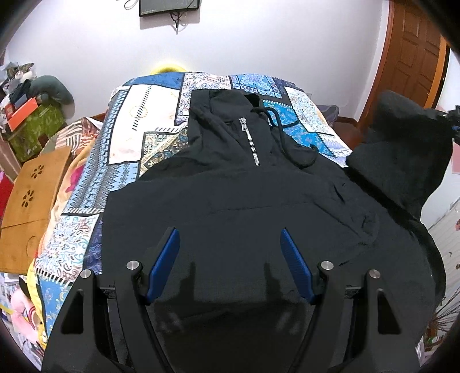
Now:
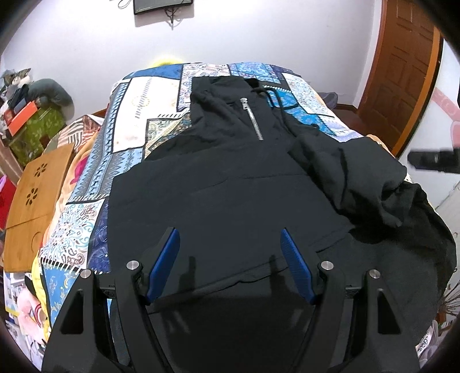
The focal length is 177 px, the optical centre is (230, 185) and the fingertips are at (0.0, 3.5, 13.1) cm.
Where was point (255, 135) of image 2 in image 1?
[252, 160]
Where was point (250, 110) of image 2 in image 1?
[249, 132]
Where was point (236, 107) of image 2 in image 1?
[234, 127]
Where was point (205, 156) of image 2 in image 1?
[200, 181]
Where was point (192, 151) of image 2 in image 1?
[186, 175]
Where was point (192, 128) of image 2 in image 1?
[187, 150]
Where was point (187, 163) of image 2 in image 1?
[180, 186]
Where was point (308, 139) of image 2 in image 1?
[305, 165]
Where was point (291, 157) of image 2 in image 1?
[287, 185]
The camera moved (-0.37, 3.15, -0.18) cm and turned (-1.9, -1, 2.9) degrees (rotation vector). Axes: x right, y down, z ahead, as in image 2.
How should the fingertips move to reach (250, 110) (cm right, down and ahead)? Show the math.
Same point in image 1: (249, 132)
Lens distortion: too large to triangulate
Depth by eye ≈ 30.6 cm
Right of the camera ≈ 3.8 cm
Down from the camera ≈ -13.8 cm
From the fingertips = (right, down, depth) - fingertips = (3.8, -13.8, 30.6) - (0.0, 3.5, 13.1) = (3.8, -17.3, 17.5) cm
Is that point where the fingertips would close? no
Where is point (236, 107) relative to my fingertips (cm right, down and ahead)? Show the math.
Same point in image 1: (234, 127)
Lens distortion: too large to triangulate
Depth by eye ≈ 31.5 cm
Right of the camera ≈ 1.2 cm
Down from the camera ≈ -14.9 cm
From the fingertips = (right, down, depth) - fingertips = (1.2, -14.9, 31.5) - (0.0, 3.5, 13.1) = (1.2, -18.4, 18.4) cm
Is that point where the fingertips would close? no
